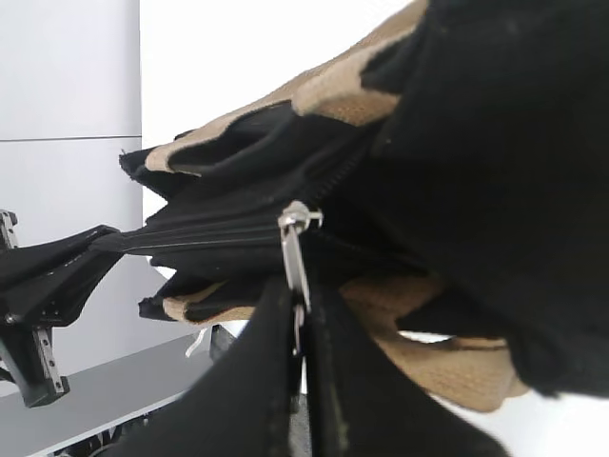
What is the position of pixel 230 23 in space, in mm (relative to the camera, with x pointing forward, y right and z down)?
(497, -80, -199)

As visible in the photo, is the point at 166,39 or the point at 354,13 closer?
the point at 354,13

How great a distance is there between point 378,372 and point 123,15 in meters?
0.81

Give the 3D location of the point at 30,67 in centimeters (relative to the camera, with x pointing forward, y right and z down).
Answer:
(71.3, -41.7, -21.8)

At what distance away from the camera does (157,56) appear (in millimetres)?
646

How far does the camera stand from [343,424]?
0.198ft

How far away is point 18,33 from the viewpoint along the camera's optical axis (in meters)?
0.69

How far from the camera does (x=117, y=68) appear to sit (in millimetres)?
776

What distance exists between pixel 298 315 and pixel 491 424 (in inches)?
11.74

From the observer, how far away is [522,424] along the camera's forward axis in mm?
315

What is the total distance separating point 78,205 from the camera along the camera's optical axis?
2.744ft

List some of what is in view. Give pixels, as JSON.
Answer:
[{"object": "zipper", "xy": [209, 233]}]

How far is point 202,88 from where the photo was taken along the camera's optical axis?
567mm

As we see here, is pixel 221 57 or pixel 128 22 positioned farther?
pixel 128 22

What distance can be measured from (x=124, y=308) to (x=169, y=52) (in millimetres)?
657

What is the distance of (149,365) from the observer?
5.561ft

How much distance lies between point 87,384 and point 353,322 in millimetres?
1727

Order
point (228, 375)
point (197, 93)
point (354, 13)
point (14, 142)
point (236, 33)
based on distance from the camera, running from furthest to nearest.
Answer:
1. point (14, 142)
2. point (197, 93)
3. point (236, 33)
4. point (354, 13)
5. point (228, 375)
